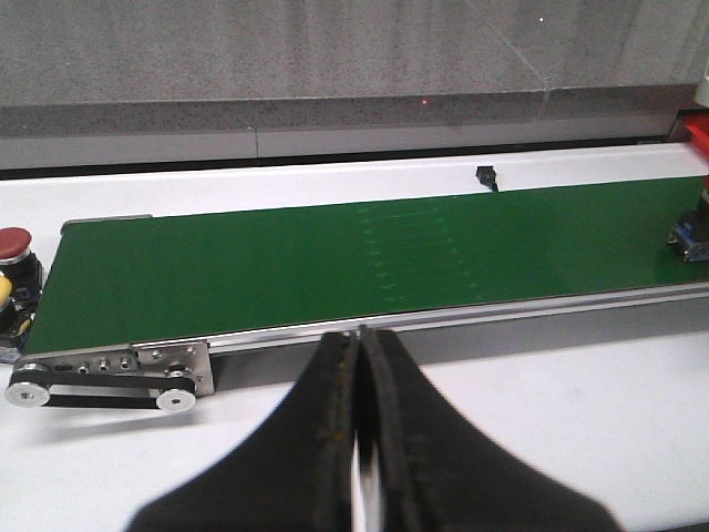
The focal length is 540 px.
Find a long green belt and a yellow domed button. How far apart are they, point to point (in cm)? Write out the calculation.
Long green belt: at (146, 279), depth ~ 44.6 cm
Yellow domed button: at (6, 287), depth ~ 42.9 cm
Offset across the image ~ 10.3 cm
Depth offset = 44.6 - 42.9 = 1.7 cm
Total distance = sqrt(offset across the image**2 + depth offset**2) = sqrt(10.3**2 + 1.7**2) = 10.4 cm
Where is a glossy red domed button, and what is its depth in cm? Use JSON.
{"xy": [16, 238], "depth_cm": 47.1}
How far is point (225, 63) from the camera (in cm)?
70.0
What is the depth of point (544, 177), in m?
0.706
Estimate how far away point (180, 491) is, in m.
0.061
